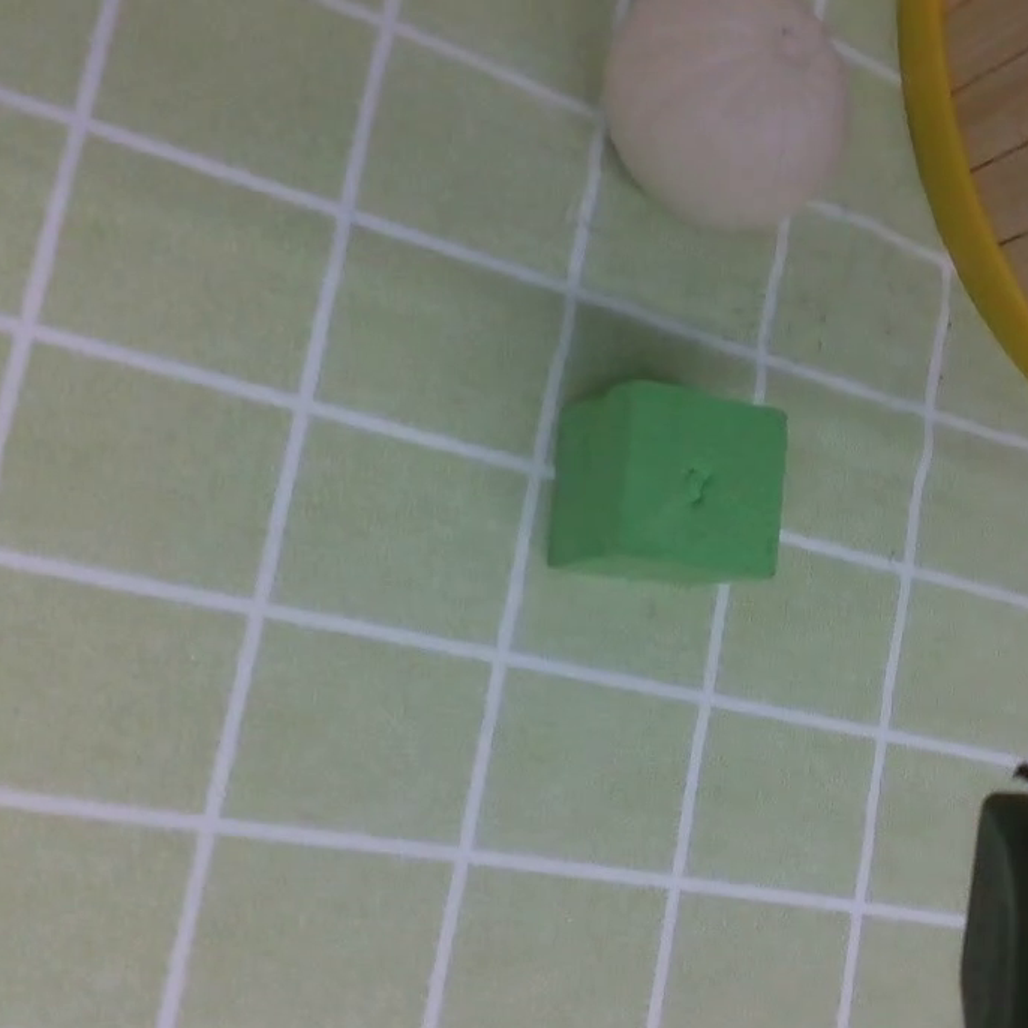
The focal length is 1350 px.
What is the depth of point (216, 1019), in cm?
24.3
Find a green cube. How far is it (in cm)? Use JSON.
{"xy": [667, 499], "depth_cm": 25.6}
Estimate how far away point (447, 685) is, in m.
0.27
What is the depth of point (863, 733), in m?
0.32
